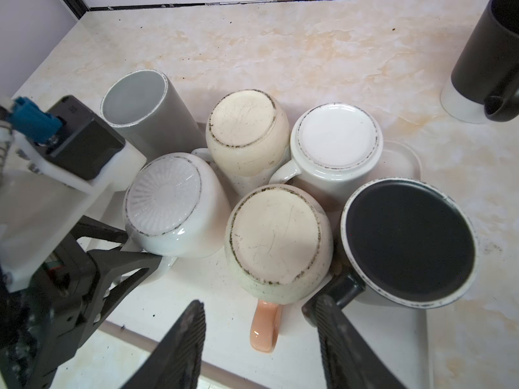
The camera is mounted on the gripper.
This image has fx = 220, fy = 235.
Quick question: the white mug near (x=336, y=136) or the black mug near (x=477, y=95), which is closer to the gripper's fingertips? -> The white mug
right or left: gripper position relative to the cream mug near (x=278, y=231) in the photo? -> Left
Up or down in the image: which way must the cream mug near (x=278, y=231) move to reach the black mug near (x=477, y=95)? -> Up
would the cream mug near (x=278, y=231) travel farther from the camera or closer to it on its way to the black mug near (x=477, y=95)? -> Farther
